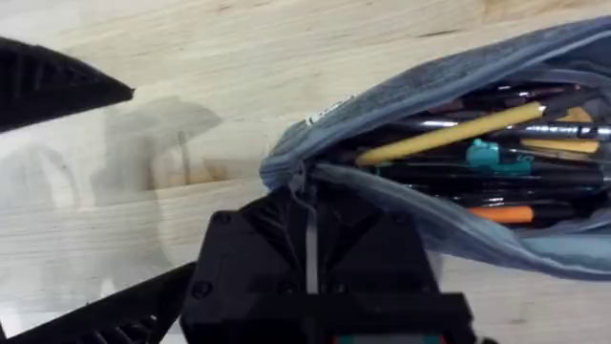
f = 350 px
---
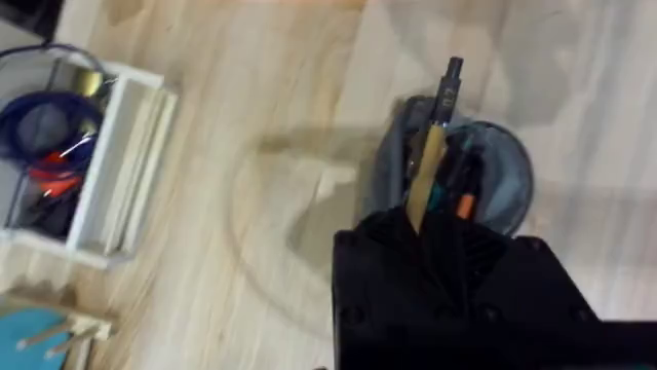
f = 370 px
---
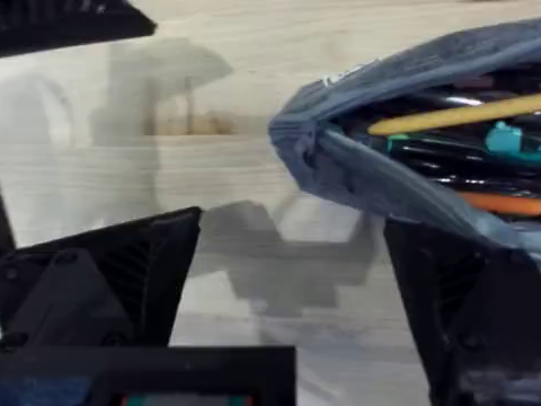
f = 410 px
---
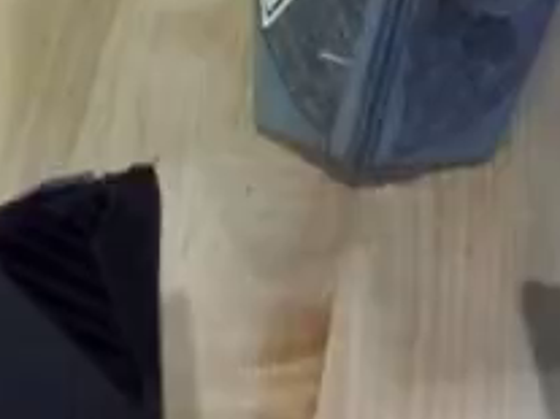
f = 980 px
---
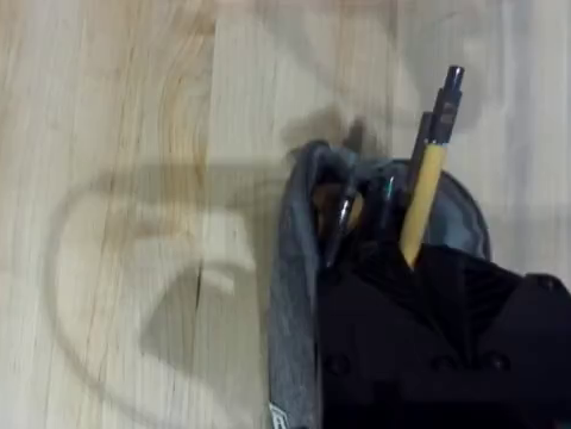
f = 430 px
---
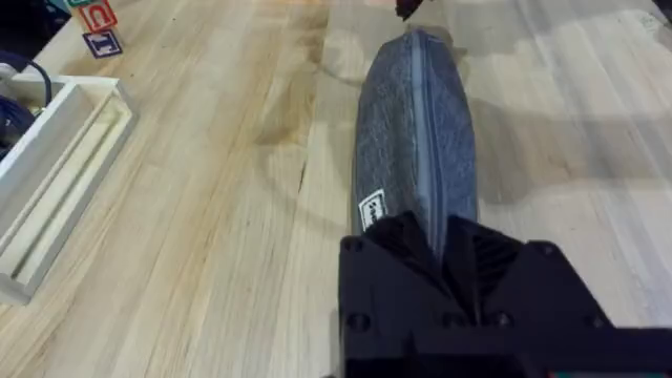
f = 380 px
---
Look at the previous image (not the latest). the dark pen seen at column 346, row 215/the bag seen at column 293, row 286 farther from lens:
The dark pen.
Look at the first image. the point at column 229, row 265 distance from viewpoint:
124 mm.
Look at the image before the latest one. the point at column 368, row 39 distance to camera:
330 mm.
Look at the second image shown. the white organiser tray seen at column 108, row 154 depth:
354 mm.
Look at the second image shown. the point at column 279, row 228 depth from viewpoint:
376 mm.
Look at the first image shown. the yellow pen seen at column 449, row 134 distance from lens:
214 mm.
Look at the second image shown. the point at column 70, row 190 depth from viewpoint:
356 mm.
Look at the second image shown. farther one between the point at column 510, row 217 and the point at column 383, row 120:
The point at column 383, row 120.
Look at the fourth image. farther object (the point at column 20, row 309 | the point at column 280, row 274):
The point at column 280, row 274.
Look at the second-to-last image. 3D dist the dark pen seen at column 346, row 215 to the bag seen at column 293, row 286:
56 mm.
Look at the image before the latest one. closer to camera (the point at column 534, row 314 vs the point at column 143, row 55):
The point at column 534, row 314.
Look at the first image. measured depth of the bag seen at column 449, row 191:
224 mm.
